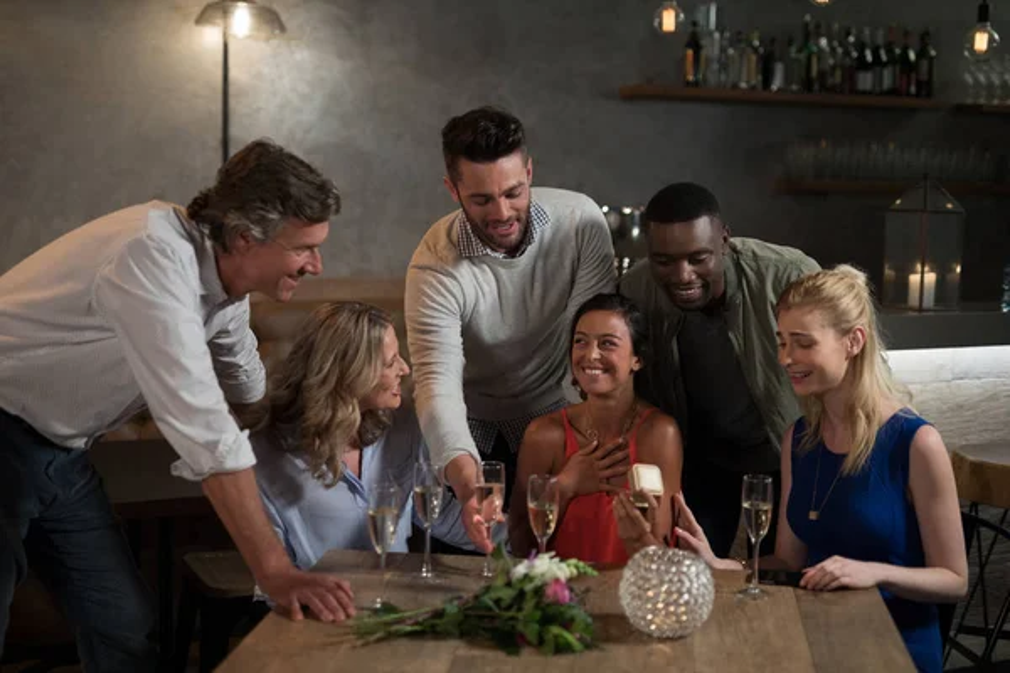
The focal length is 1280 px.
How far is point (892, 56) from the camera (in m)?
6.35
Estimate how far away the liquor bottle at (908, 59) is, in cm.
638.3
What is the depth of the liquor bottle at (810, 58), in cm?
618.0
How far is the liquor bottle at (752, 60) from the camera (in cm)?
606.6
